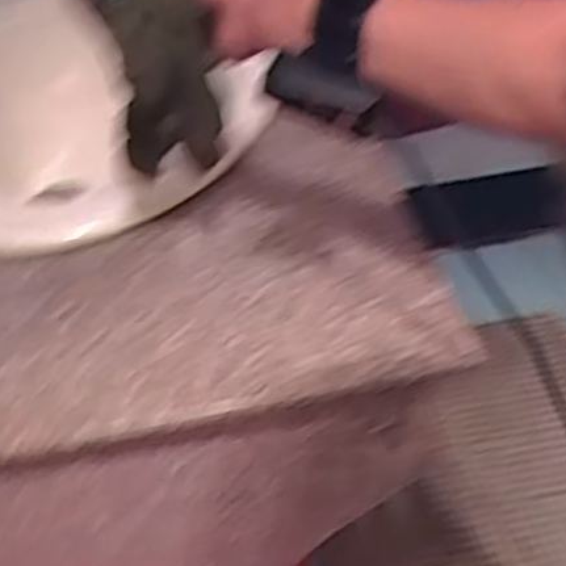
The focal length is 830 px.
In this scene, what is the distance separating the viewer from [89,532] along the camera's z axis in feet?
2.310

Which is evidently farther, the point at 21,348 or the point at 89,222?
the point at 89,222

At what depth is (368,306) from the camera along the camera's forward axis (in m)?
0.671

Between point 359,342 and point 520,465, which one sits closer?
point 359,342

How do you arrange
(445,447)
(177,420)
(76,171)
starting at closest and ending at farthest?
(177,420) < (76,171) < (445,447)

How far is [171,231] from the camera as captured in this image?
2.477 ft

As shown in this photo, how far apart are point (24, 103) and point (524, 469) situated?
102.8 centimetres

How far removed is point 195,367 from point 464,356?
20.4cm

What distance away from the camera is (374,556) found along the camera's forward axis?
4.538 ft

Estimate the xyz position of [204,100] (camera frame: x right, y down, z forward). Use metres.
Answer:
(-0.059, -0.136, 0.633)

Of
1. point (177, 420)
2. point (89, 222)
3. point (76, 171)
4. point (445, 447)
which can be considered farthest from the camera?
point (445, 447)

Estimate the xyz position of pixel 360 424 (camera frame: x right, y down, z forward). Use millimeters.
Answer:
(64, 117, 682)

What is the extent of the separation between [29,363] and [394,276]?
0.991 ft

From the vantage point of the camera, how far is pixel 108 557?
73.7 cm

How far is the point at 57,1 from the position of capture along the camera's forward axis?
1053 millimetres

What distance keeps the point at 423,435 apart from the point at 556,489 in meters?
0.839

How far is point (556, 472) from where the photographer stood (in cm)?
146.0

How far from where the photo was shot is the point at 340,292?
68.7 cm

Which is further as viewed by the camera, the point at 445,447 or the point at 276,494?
the point at 445,447

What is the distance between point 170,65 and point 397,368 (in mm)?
273

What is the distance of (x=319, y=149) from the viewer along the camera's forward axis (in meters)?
0.844

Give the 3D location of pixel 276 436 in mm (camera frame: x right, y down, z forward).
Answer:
(-5, 125, 672)

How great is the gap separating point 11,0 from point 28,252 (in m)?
0.466
